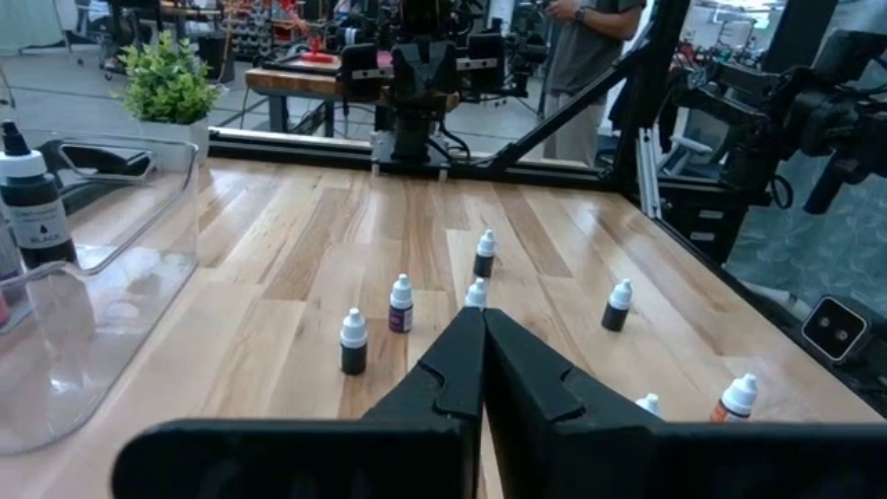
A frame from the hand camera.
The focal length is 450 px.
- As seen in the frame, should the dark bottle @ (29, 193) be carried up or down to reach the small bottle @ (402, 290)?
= down
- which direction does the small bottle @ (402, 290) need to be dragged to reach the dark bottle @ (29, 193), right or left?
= left
